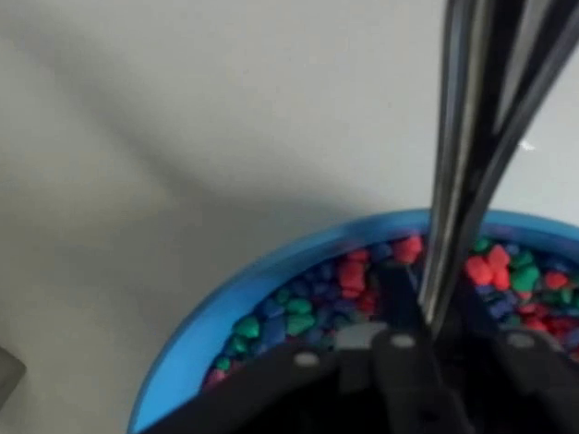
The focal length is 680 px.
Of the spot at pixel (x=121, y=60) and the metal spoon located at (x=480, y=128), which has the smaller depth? the metal spoon located at (x=480, y=128)
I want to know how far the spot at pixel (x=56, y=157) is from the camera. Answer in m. 0.232 m
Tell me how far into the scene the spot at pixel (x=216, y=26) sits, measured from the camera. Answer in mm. 213 mm
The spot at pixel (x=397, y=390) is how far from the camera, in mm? 104 mm
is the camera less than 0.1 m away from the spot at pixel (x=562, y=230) nope
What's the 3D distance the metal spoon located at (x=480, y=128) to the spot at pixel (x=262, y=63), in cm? 10.9 cm
